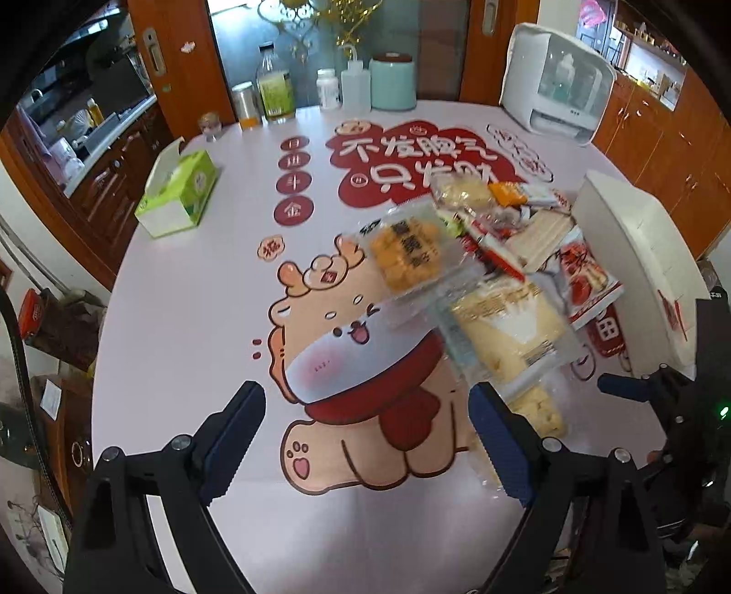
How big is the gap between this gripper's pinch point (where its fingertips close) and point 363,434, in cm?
11.8

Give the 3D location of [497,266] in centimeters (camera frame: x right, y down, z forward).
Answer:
(13.7, -4.4, 26.1)

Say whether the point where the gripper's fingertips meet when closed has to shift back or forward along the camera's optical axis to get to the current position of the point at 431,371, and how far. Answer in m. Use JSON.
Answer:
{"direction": "forward", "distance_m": 0.118}

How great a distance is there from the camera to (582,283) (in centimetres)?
23.6

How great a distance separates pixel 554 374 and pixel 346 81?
0.617 meters

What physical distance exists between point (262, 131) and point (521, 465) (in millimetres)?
658

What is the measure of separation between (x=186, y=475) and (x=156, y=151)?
196.3 cm

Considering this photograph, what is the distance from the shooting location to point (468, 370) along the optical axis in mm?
235

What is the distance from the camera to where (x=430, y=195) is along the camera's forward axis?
1.170 feet

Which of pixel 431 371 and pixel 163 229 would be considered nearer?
pixel 431 371

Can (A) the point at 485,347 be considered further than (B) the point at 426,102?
No

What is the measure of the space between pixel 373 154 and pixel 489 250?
0.946 feet

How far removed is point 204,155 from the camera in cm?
35.2

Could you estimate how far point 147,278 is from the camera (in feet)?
1.027

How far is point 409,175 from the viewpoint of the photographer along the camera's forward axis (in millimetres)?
385

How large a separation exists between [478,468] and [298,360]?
19.5 cm

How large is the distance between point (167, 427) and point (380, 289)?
274 millimetres

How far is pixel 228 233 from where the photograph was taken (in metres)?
0.341

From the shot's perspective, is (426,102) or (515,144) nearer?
(515,144)

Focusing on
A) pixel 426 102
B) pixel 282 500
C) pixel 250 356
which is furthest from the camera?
pixel 426 102

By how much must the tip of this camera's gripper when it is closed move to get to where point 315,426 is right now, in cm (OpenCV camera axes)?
(-4.2, 6.7, 9.8)

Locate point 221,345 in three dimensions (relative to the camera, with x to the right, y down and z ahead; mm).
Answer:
(-148, 37, 266)

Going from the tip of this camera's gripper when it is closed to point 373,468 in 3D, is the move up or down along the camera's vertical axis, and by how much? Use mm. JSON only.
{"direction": "down", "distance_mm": 99}

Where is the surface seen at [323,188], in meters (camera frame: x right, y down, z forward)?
(-0.057, -0.173, 0.374)

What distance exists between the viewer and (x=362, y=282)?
0.971 ft

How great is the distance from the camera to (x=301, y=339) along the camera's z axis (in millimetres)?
267

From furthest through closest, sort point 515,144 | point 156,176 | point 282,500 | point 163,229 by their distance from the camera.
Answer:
point 515,144 > point 163,229 > point 156,176 > point 282,500
